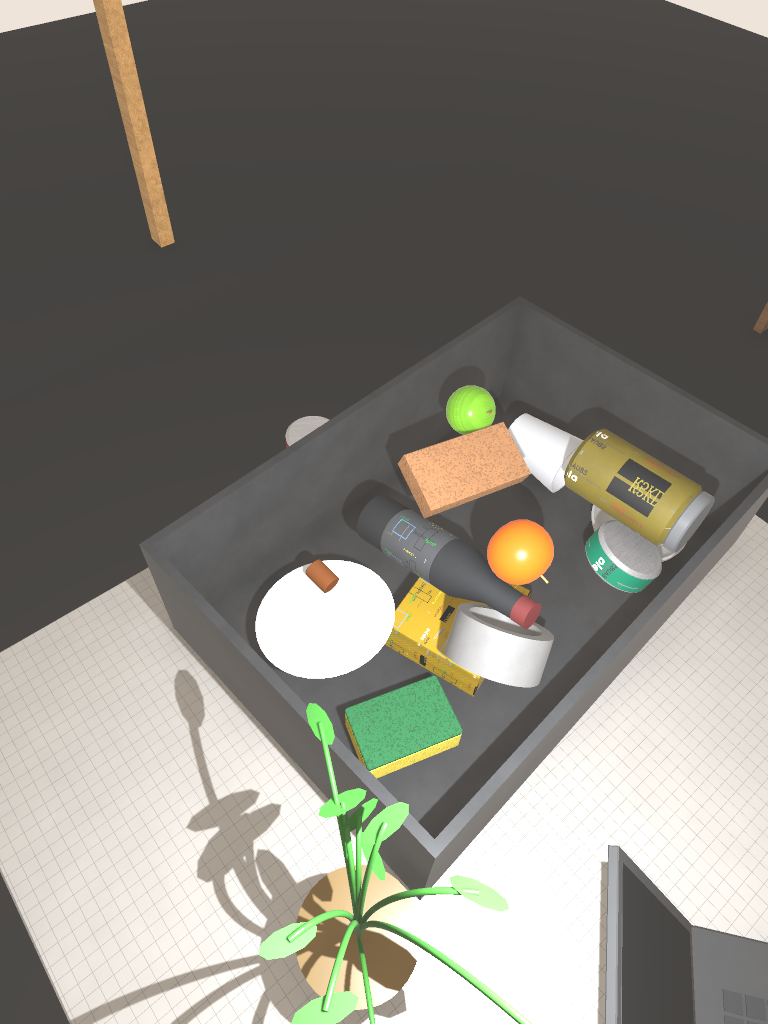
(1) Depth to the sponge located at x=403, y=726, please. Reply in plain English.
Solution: I'd say 0.739 m.
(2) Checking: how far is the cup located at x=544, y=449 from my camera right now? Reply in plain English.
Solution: 0.943 m from the camera.
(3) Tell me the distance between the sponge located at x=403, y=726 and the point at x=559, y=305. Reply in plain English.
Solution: roughly 2.196 m
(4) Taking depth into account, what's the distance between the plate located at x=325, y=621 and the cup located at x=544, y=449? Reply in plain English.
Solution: Close to 0.365 m.
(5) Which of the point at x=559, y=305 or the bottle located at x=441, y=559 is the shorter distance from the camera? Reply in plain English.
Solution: The bottle located at x=441, y=559 is in front.
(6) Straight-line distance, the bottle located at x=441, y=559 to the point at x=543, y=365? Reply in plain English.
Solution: Estimated: 0.382 m.
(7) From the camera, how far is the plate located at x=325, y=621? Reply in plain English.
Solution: I'd estimate 0.823 m.
